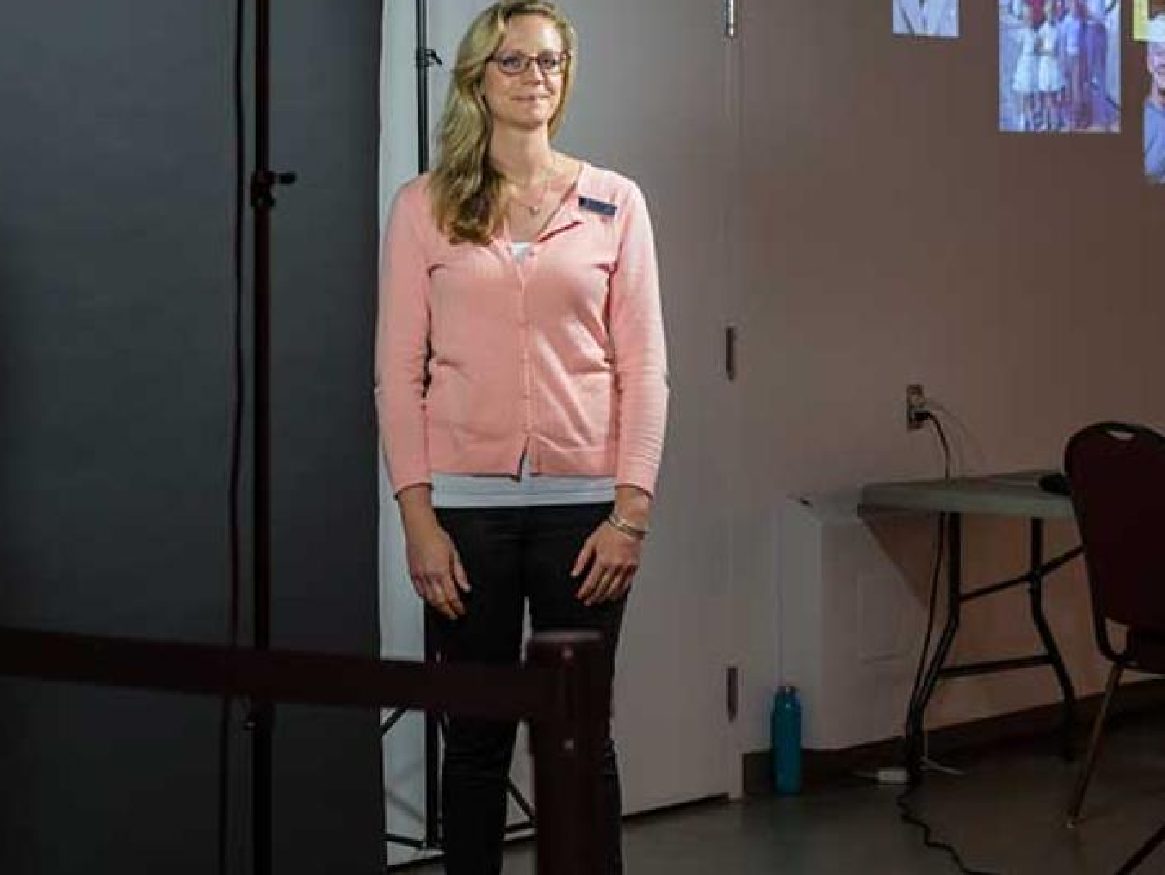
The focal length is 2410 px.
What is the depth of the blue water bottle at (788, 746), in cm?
584.8
